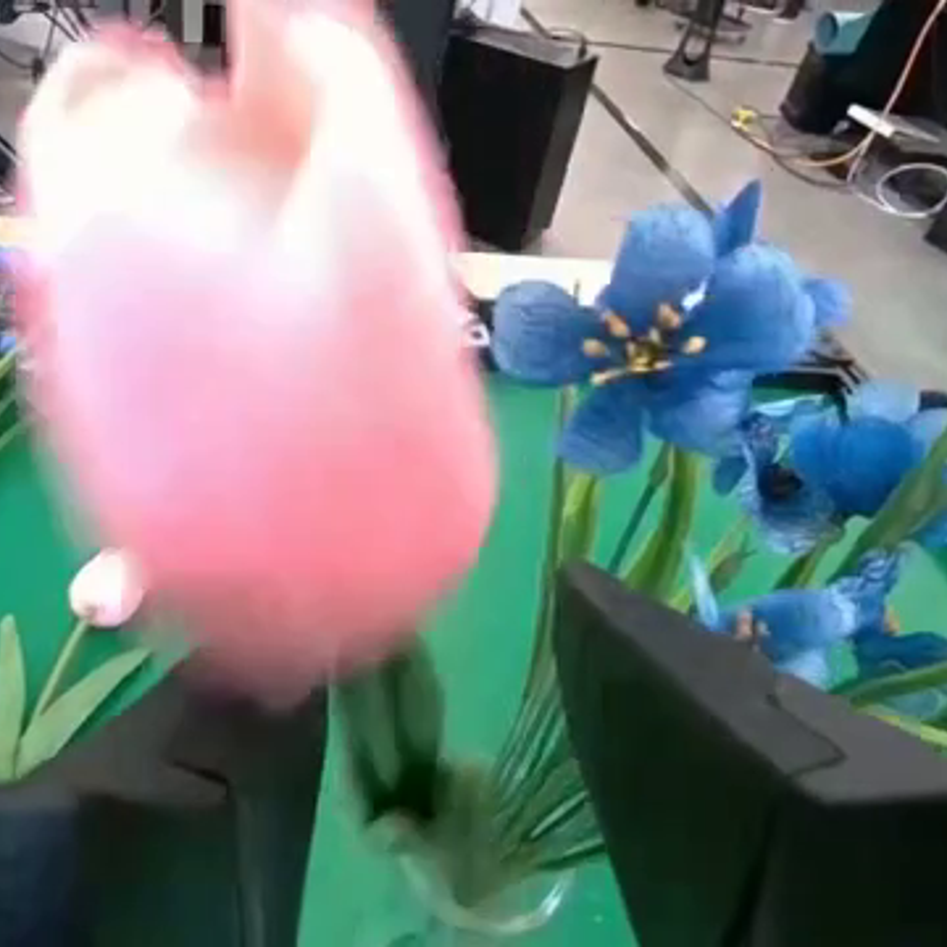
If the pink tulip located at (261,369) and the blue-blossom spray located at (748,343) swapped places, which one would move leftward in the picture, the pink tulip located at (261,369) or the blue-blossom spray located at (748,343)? the blue-blossom spray
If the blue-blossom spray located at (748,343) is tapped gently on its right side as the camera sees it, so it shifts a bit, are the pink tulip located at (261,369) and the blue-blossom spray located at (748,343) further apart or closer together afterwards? closer together
